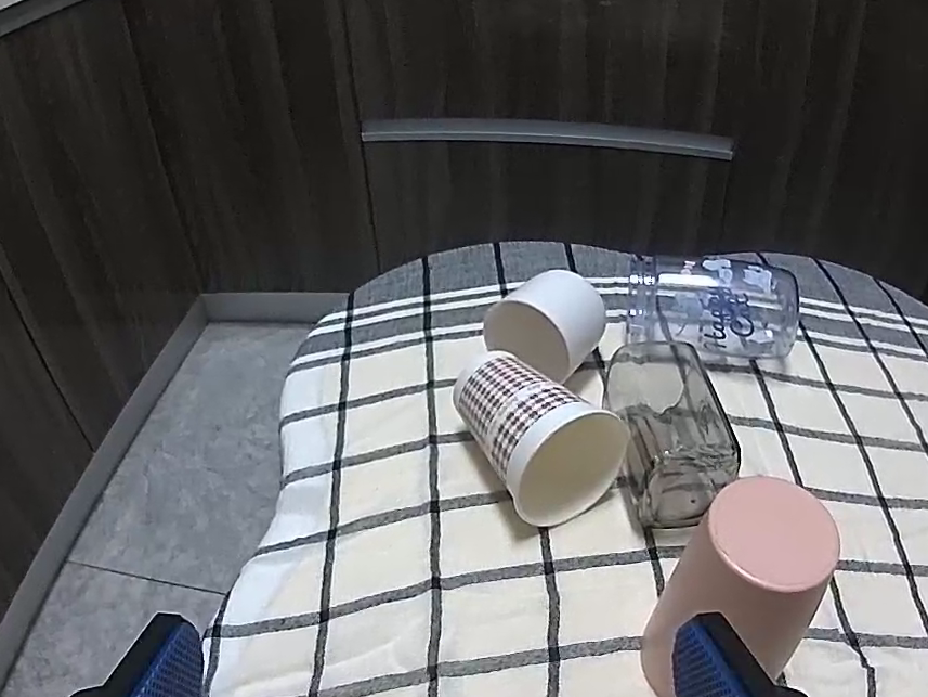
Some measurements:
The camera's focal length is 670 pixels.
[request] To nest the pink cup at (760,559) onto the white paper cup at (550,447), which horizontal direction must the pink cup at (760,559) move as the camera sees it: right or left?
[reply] left
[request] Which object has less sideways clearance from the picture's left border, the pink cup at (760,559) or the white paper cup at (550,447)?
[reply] the white paper cup
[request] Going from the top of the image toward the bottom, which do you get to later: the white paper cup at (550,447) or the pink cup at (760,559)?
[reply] the pink cup
